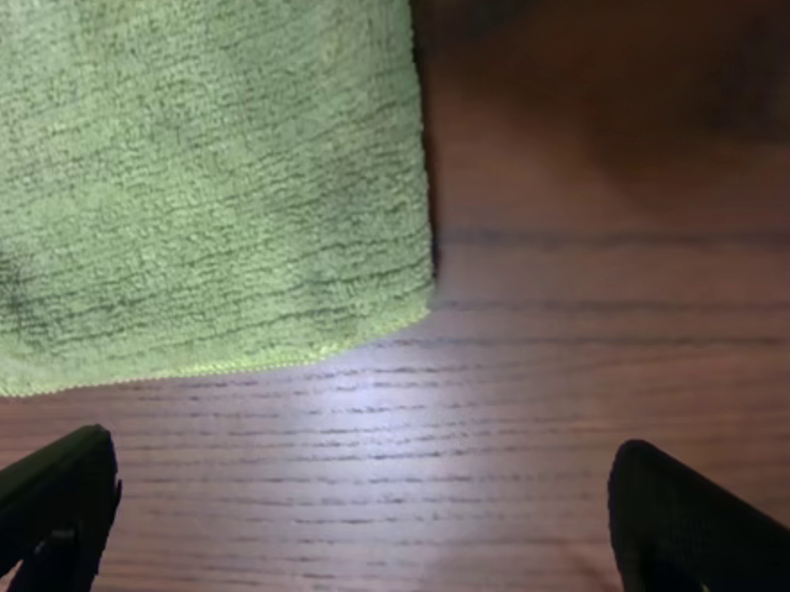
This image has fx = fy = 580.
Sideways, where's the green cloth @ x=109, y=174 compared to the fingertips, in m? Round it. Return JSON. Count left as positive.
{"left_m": 0.07}
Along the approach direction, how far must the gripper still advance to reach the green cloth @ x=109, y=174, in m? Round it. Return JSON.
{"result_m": 0.09}
